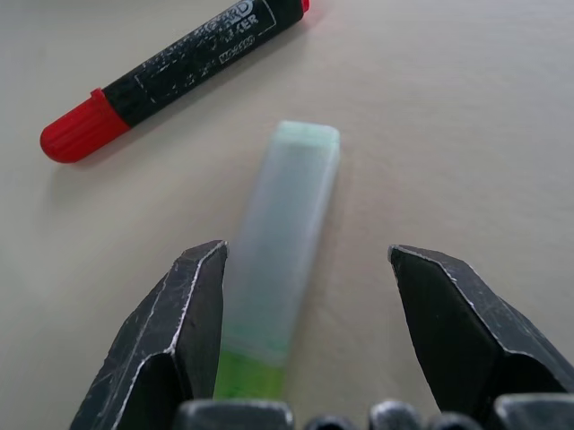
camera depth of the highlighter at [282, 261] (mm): 109
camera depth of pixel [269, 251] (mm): 111
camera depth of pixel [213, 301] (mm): 84
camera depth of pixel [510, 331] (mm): 61
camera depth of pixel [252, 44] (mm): 149
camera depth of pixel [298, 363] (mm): 105
